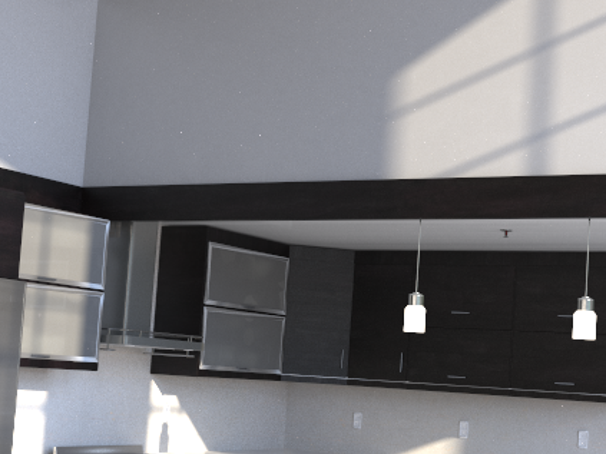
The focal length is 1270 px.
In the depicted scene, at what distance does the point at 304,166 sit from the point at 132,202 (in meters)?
1.09

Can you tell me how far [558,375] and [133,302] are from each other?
2.60m

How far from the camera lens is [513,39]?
19.5 feet

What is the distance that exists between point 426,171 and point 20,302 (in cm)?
200

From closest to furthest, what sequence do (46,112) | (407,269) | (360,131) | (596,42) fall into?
1. (596,42)
2. (360,131)
3. (46,112)
4. (407,269)

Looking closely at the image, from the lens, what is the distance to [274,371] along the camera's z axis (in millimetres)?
8280

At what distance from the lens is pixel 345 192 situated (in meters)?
6.30

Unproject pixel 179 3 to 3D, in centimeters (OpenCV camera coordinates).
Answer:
(-67, -123, 705)

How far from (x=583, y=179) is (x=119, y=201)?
2.67 m

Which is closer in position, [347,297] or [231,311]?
[231,311]

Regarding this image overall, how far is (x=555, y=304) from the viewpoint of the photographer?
7.76m

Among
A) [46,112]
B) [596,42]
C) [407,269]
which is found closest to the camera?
[596,42]

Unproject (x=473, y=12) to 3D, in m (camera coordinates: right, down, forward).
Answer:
(0.82, -1.03, 6.09)

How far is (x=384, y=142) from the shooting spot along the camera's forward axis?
20.5 feet

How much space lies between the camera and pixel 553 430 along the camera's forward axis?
800 cm

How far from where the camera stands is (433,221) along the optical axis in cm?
679

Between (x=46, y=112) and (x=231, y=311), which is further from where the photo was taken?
(x=231, y=311)

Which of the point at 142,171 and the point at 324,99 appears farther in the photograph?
the point at 142,171

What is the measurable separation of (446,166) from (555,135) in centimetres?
56

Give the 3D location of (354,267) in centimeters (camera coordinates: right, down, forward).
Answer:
(35, 27, 855)

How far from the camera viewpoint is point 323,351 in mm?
8442

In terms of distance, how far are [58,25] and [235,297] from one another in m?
1.99

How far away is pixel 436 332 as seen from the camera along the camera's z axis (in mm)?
8160
